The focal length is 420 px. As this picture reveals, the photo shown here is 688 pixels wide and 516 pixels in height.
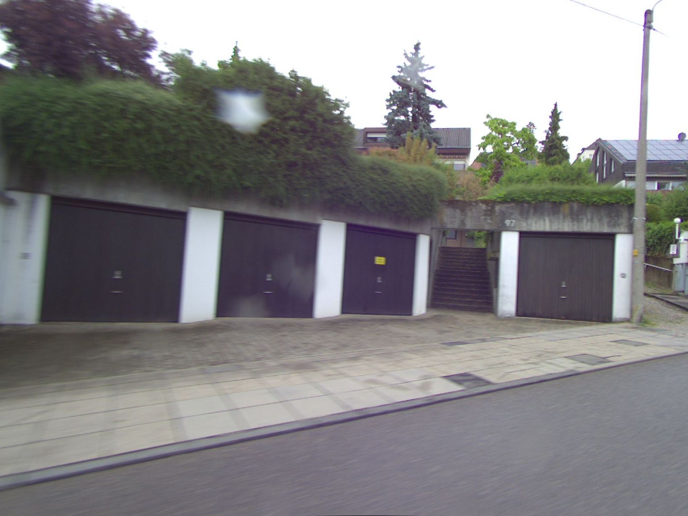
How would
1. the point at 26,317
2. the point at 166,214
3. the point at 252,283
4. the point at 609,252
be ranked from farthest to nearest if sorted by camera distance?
the point at 609,252 → the point at 252,283 → the point at 166,214 → the point at 26,317

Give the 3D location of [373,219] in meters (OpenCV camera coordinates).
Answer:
(0.81, -1.03, 11.67)

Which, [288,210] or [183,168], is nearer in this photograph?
[183,168]

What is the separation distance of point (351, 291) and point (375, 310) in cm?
97

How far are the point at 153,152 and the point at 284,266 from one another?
3.78 metres

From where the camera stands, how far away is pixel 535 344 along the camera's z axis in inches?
287

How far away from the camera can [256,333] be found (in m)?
8.35

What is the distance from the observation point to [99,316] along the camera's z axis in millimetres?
8883

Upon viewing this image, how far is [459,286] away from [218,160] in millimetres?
9094

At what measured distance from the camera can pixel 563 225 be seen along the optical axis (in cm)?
1135

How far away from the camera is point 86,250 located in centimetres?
881

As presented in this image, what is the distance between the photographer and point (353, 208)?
37.2 feet

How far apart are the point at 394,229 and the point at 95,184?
729 cm

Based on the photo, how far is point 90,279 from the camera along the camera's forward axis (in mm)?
8892

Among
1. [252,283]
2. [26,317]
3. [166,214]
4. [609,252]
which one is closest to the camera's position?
[26,317]

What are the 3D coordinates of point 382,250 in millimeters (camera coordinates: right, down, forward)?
(1119, -213, 12054)

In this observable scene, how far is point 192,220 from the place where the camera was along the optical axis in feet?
31.5

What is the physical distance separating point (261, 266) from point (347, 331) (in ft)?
9.49

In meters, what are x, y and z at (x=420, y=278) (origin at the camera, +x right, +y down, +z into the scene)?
(2.28, 0.58, 12.50)

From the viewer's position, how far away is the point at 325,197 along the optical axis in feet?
34.9

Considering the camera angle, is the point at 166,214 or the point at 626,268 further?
the point at 626,268

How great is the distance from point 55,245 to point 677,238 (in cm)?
2006

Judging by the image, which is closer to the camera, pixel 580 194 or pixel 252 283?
pixel 252 283
